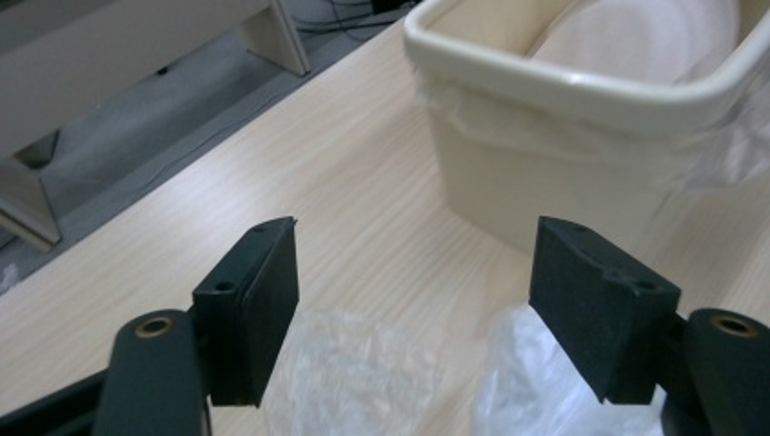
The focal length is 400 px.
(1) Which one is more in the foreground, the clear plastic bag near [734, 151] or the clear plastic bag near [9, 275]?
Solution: clear plastic bag near [734, 151]
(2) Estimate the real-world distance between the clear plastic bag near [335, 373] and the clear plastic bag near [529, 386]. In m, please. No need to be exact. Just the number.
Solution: 0.13
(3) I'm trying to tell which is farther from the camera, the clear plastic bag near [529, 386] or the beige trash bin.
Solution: beige trash bin
